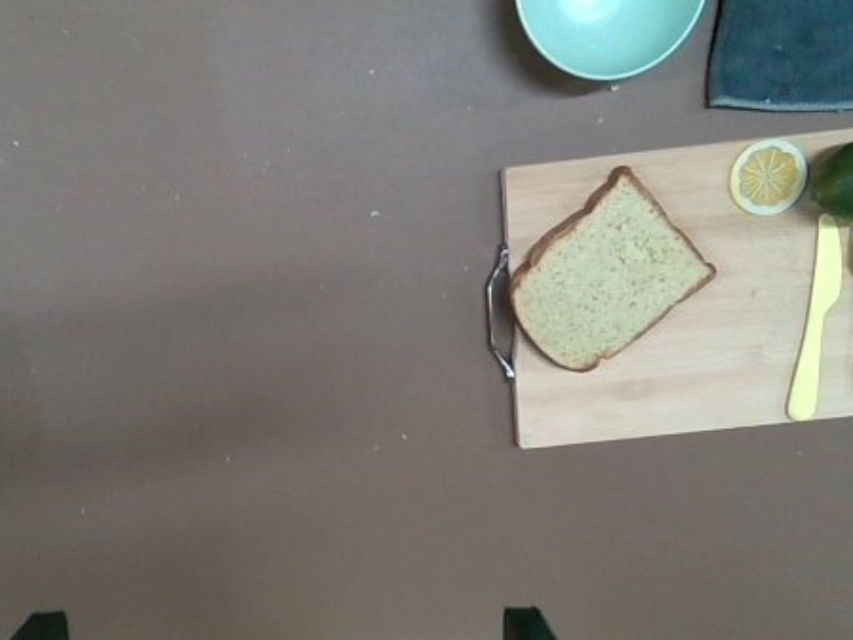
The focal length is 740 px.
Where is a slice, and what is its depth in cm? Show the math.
Position in the image: (614, 265)
Endpoints: (530, 336), (670, 219)
Size in pixels = √((670 - 530)² + (336 - 219)²) = 182 px
Actual size ≈ 14.0 cm
Distance = focal length · actual size / size in pixels = 740 · 14.0 / 182 = 56.9 cm
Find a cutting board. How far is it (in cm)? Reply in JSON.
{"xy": [711, 368], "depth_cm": 61.7}
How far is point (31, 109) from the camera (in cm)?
58.2
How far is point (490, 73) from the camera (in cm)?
56.9
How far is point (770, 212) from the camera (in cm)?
58.0
